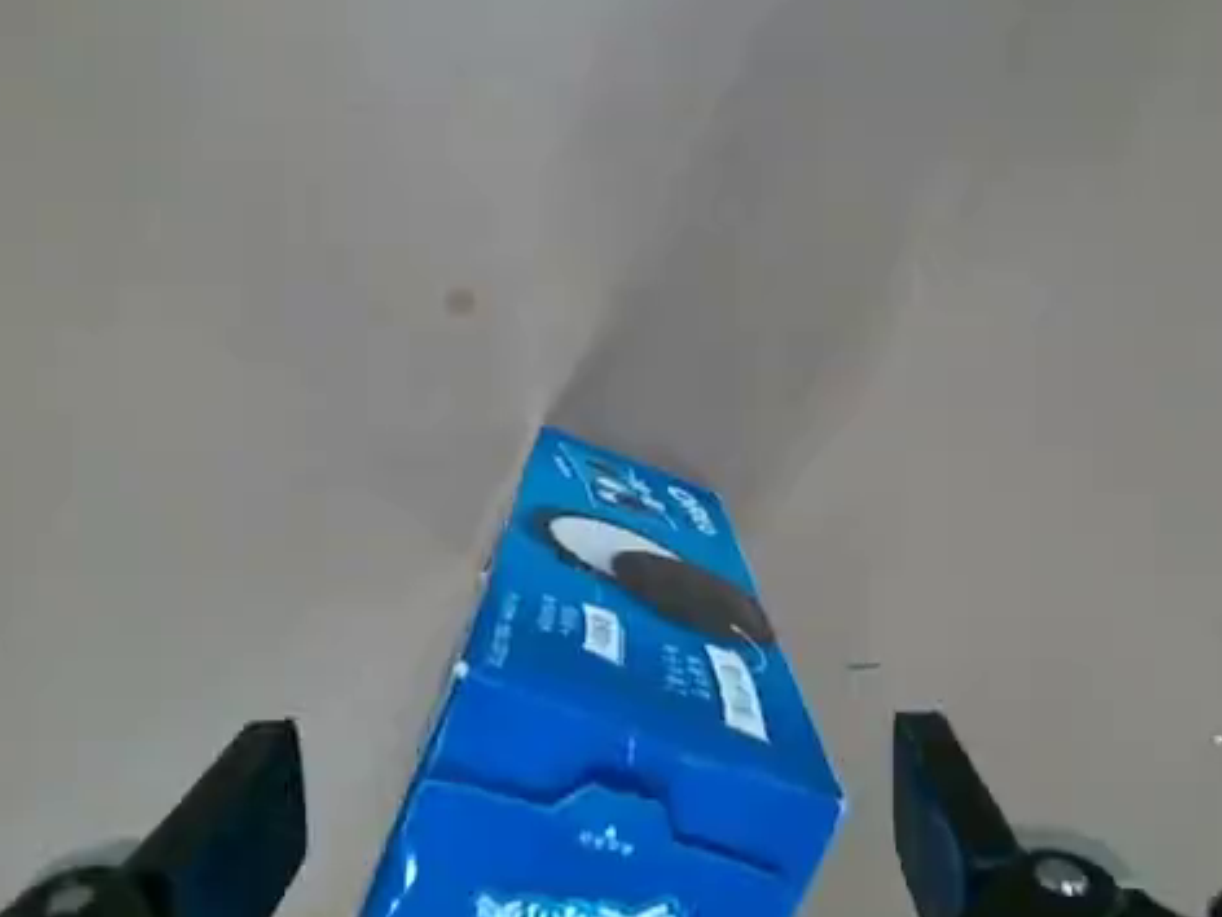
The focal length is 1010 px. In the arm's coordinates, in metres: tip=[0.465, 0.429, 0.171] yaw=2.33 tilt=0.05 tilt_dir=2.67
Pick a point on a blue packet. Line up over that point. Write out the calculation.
Blue packet: at (620, 747)
Spot straight below the gripper: (606, 723)
Error right in the picture ~ 0.002 m
Error up in the picture ~ 0.004 m
Picture right, in the arm's axes = (cos(yaw), sin(yaw)) = (cos(2.33), sin(2.33)) = (-0.688, 0.725)
Picture up, in the arm's axes = (-sin(yaw), cos(yaw)) = (-0.725, -0.688)
Move = error right * picture right + error up * picture up = 0.002 * (-0.688, 0.725) + 0.004 * (-0.725, -0.688) = (-0.004, -0.001) m
New position = tip + move = (0.465, 0.429) + (-0.004, -0.001) = (0.461, 0.428) m
Distance to move = sqrt((-0.004)**2 + (-0.001)**2) = 0.004 m
Lined up before moving (within 0.02 m)? 0.004 < 0.02, so yes
